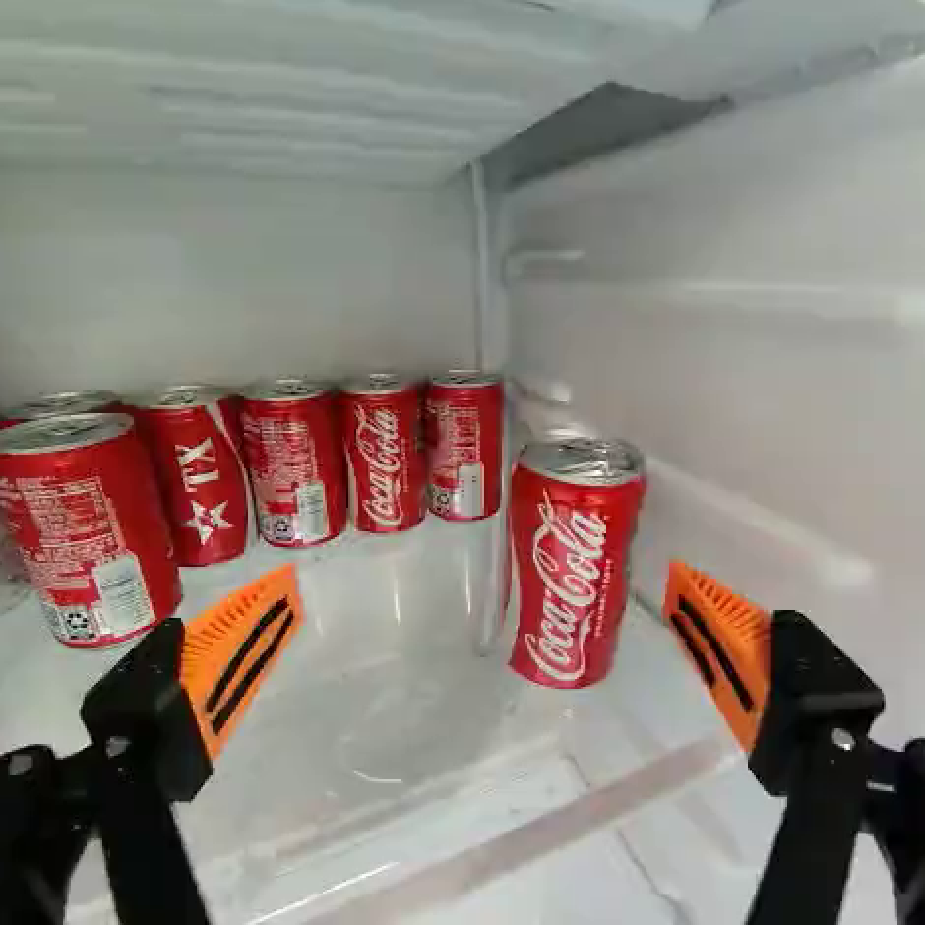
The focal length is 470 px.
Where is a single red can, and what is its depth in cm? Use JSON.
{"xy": [577, 559], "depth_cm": 17.6}
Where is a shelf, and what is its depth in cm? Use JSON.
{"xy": [408, 670], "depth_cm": 40.3}
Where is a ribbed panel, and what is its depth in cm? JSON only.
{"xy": [231, 69], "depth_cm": 13.7}
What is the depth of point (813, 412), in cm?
16.2
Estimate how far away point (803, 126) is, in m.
0.150
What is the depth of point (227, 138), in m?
0.203
